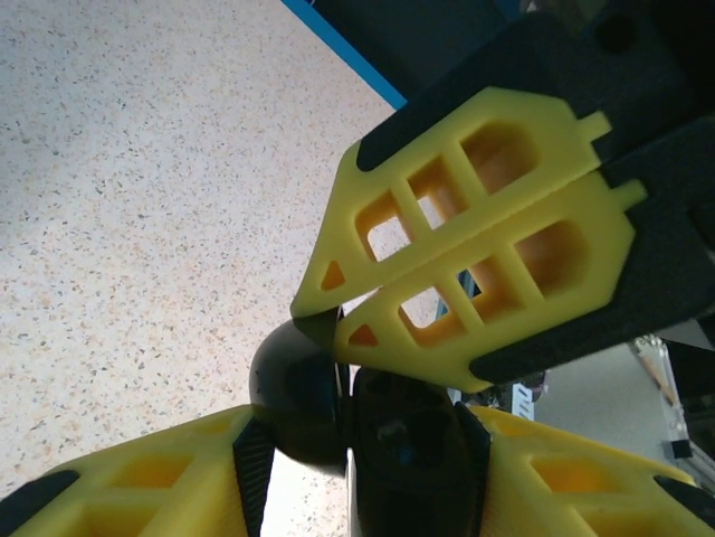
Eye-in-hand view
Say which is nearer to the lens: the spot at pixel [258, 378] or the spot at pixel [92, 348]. the spot at pixel [258, 378]
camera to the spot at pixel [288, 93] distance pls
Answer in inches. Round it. roughly 19 inches
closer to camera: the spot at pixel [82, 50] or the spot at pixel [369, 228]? the spot at pixel [369, 228]
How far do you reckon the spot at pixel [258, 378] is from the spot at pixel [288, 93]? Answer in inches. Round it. roughly 18 inches
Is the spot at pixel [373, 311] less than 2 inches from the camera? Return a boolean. false
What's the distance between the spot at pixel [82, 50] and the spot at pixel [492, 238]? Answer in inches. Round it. roughly 16 inches
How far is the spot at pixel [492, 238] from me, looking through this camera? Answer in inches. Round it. roughly 3 inches
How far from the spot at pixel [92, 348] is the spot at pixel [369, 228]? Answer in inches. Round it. roughly 10 inches
